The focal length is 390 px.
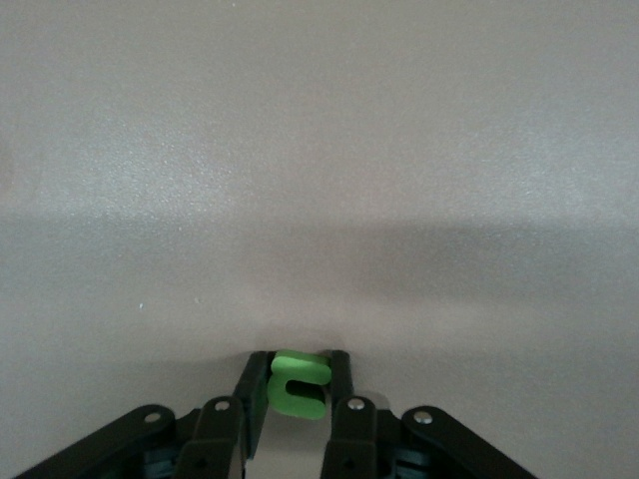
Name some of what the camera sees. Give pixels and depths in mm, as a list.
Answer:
- held green letter (299,383): 156 mm

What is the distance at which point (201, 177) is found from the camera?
0.506ft

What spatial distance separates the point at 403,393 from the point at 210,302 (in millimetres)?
88

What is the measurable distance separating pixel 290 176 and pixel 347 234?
3.3 centimetres

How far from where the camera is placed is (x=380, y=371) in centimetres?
15.9

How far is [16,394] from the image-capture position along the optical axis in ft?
0.528

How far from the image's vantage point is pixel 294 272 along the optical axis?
0.157m

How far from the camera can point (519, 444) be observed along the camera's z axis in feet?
0.525

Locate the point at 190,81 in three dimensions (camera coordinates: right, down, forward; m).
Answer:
(-0.052, -0.064, 0.152)

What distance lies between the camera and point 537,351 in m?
0.157

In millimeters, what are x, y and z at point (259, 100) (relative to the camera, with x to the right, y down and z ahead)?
(-25, -57, 152)

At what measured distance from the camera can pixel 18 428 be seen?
162mm

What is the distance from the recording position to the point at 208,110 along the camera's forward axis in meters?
0.153

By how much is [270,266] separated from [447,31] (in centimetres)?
11.6

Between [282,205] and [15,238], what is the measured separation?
11.0 cm
